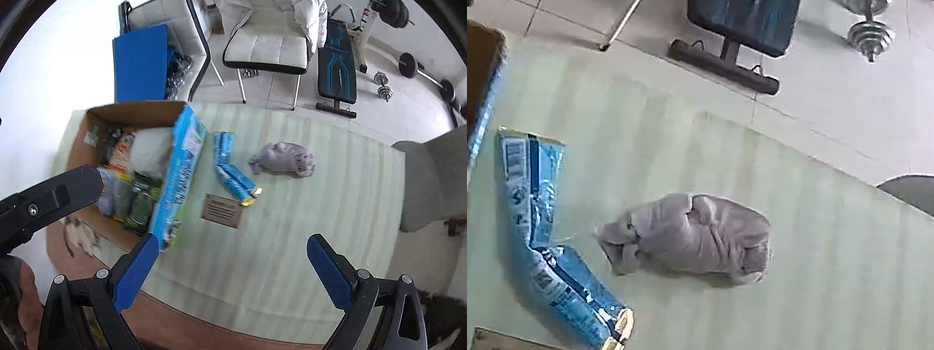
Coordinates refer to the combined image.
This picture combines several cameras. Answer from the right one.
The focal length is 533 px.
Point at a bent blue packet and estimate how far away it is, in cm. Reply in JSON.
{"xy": [551, 254], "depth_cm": 34.4}
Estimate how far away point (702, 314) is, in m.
0.407
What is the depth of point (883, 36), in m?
1.539
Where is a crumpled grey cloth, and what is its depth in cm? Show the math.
Pixel: (690, 235)
Opposite edges: (601, 227), (770, 246)
Span in the image = √((770 - 601)² + (246 - 227)²) = 170 px
Actual span ≈ 12.8 cm
Distance from the camera = focal length · actual span / span in the image = 533 · 12.8 / 170 = 40.1 cm
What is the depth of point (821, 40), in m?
1.560
